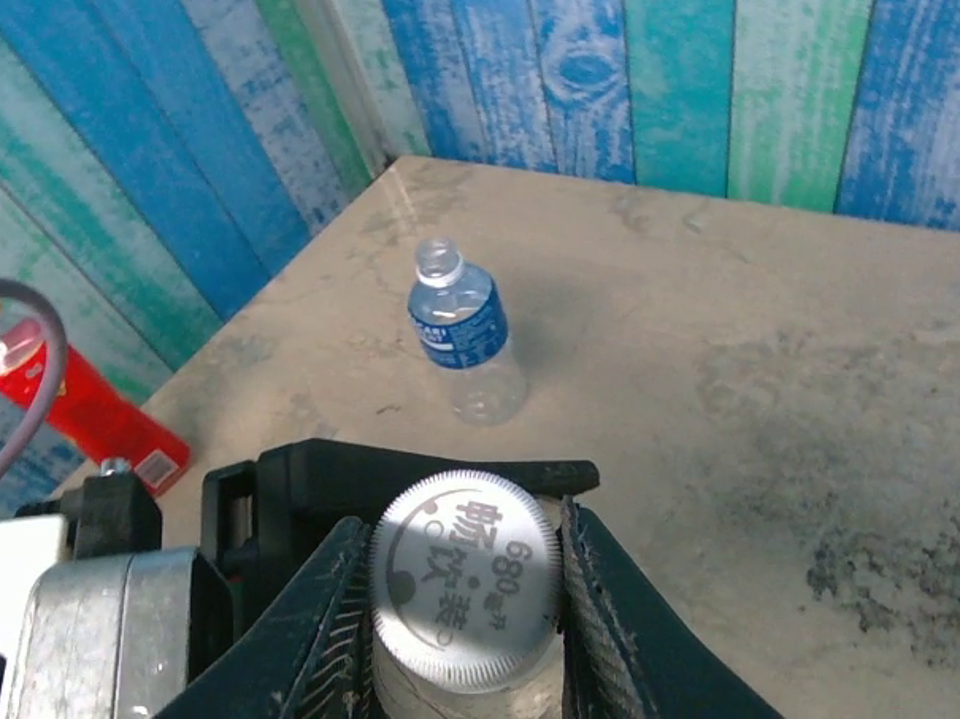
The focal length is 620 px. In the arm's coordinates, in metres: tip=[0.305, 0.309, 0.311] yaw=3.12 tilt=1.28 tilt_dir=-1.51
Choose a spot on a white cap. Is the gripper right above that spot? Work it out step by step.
White cap: pixel (464, 561)
Where the gripper would land: (468, 546)
Gap right in the picture ≈ 0.002 m
Gap up in the picture ≈ -0.008 m
Picture right, in the arm's axes = (cos(yaw), sin(yaw)) = (cos(3.12), sin(3.12)) = (-1.000, 0.022)
Picture up, in the arm's axes = (-sin(yaw), cos(yaw)) = (-0.022, -1.000)
Move = gap right × picture right + gap up × picture up = 0.002 × (-1.000, 0.022) + (-0.008) × (-0.022, -1.000) = (-0.002, 0.008) m
Target = tip + move = (0.305, 0.309) + (-0.002, 0.008) = (0.303, 0.317) m
Distance to move = √((-0.002)² + 0.008²) = 0.008 m
Lined up (within 0.02 m)? 0.008 < 0.02, so yes
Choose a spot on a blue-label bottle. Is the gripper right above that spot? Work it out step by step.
Blue-label bottle: pixel (462, 330)
Where the gripper would land: (468, 546)
Gap right in the picture ≈ -0.058 m
Gap up in the picture ≈ 0.248 m
Picture right, in the arm's axes = (cos(yaw), sin(yaw)) = (cos(3.12), sin(3.12)) = (-1.000, 0.022)
Picture up, in the arm's axes = (-sin(yaw), cos(yaw)) = (-0.022, -1.000)
Move = gap right × picture right + gap up × picture up = -0.058 × (-1.000, 0.022) + 0.248 × (-0.022, -1.000) = (0.053, -0.249) m
Target = tip + move = (0.305, 0.309) + (0.053, -0.249) = (0.358, 0.060) m
Distance to move = √(0.053² + (-0.249)²) = 0.255 m
Lined up (within 0.02 m)? 0.255 ≥ 0.02, so no
